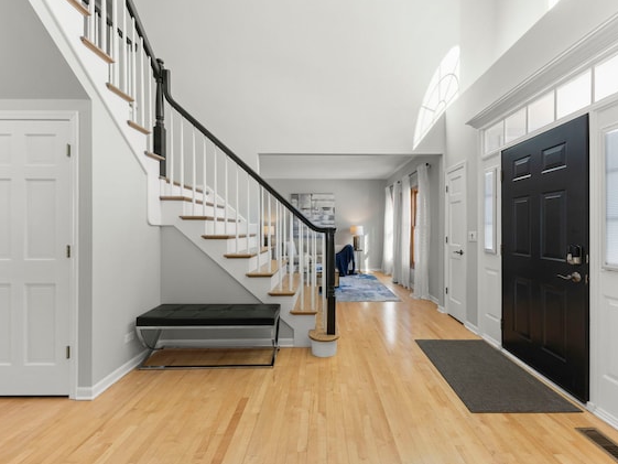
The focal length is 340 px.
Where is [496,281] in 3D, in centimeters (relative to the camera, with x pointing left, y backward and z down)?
(-194, -348, 51)

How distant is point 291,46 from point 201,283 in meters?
3.47

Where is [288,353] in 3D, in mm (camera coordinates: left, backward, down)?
(192, -3277, 1146)

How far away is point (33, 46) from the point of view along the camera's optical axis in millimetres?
2135

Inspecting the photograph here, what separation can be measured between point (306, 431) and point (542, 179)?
2526mm

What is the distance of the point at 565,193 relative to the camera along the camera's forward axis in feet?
7.85

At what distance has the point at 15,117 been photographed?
245cm

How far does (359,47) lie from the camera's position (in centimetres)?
473

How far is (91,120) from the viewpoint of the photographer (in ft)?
8.00

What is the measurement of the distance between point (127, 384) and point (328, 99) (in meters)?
4.08

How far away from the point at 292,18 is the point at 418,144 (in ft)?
8.05

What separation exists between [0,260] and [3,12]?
1560 mm

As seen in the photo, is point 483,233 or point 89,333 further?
point 483,233

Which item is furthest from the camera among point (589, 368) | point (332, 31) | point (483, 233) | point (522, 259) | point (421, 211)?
point (421, 211)

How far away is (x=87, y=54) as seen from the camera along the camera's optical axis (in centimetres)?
239

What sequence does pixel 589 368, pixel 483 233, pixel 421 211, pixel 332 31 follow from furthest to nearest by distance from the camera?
pixel 421 211, pixel 332 31, pixel 483 233, pixel 589 368

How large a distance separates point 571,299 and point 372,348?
1753 mm

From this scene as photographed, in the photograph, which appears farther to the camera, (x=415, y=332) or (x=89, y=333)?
(x=415, y=332)

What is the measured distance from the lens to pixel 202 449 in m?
1.88

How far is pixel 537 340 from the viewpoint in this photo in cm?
274

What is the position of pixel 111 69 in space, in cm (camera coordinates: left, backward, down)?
(153, -276, -126)

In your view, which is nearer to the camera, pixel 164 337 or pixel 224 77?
pixel 164 337

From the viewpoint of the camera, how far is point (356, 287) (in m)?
6.98
